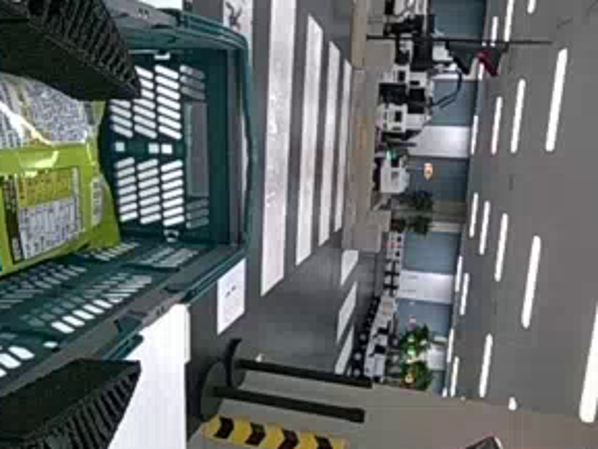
What depth does the camera see pixel (439, 350) at?
44.9ft
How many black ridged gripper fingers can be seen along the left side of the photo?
Two fingers
delta depth pixel (495, 278) vs pixel (27, 143)?
26.4ft
Say the depth of the green bag at (40, 205).
1.0ft
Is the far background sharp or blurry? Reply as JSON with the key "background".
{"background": "blurry"}
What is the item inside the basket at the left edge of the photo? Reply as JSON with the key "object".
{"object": "green and yellow plastic package with printed labels"}
